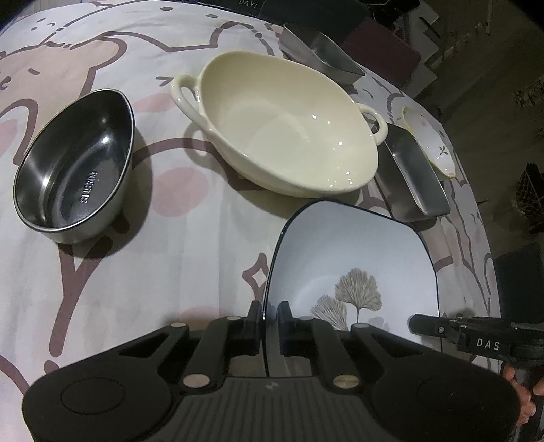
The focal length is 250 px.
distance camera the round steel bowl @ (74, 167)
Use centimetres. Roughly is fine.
15

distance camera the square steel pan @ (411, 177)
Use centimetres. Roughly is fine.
32

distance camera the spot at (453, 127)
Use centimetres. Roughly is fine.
213

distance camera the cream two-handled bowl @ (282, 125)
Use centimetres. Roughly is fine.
26

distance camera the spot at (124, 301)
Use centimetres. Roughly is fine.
14

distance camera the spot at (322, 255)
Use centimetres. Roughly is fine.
20

